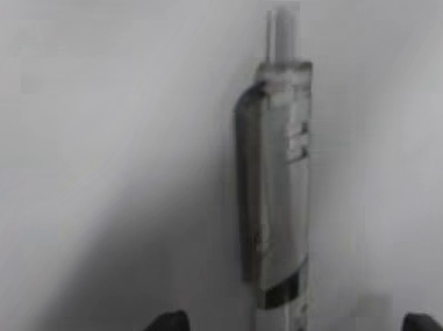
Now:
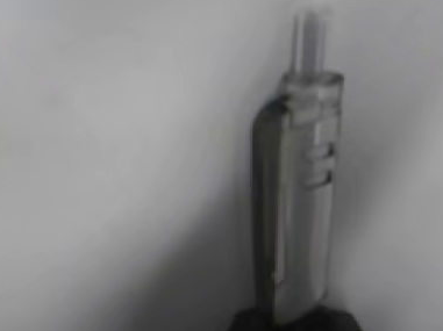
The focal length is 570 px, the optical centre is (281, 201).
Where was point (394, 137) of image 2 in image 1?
[350, 122]
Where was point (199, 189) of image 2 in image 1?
[179, 167]
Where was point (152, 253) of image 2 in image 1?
[136, 225]
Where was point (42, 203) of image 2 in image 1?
[37, 179]
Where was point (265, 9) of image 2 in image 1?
[238, 8]
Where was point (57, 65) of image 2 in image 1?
[54, 54]
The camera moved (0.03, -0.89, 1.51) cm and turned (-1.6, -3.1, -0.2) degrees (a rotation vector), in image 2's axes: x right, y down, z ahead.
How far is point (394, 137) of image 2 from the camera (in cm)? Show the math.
In image 1: (350, 122)
Lens distortion: small
Without the rotation = (350, 122) rotated by (1.6, 3.1, 0.2) degrees = (382, 105)
Disparity in y = 105 - 137 = -32 px
Pixels from centre = 105 - 201 = -96 px
Depth = (focal length * move down - pixels from centre * move ahead) / disparity = (570 * (-0.89) - (-96) * 1.51) / (-32) = (-507.3 - (-144.96)) / (-32) = -362.34 / (-32) = 11.3 cm
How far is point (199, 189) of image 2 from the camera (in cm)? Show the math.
In image 1: (179, 167)
Lens distortion: small
Without the rotation = (179, 167) rotated by (1.6, 3.1, 0.2) degrees = (211, 151)
Disparity in y = 151 - 189 = -38 px
Pixels from centre = 151 - 201 = -50 px
Depth = (focal length * move down - pixels from centre * move ahead) / disparity = (570 * (-0.89) - (-50) * 1.51) / (-38) = (-507.3 - (-75.5)) / (-38) = -431.8 / (-38) = 11.4 cm
